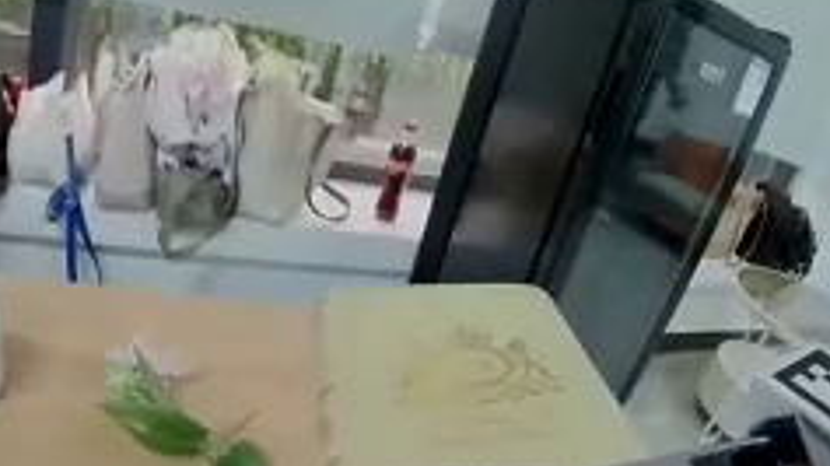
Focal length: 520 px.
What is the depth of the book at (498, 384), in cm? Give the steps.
Real span ≈ 14.8 cm
Endpoints: (330, 391), (599, 380)
Span in pixels = sqrt((599 - 330)^2 + (391 - 380)^2) = 269 px
Distance from the camera = focal length * real span / span in pixels = 520 * 14.8 / 269 = 28.6 cm
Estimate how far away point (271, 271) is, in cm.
113.2
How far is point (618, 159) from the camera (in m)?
0.827
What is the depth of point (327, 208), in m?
1.207
